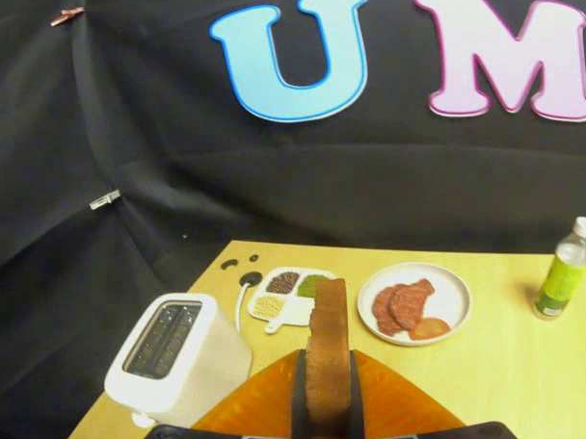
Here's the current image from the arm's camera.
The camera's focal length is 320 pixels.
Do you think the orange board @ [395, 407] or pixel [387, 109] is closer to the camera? The orange board @ [395, 407], it seems.
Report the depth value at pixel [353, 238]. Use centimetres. Estimated at 76.2 centimetres.
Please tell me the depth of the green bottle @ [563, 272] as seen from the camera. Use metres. That's 0.337 metres.
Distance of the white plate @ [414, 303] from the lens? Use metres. 0.495 metres from the camera.
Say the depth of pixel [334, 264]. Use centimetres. 69.6 centimetres from the camera.
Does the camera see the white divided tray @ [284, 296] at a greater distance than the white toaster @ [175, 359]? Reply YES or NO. YES
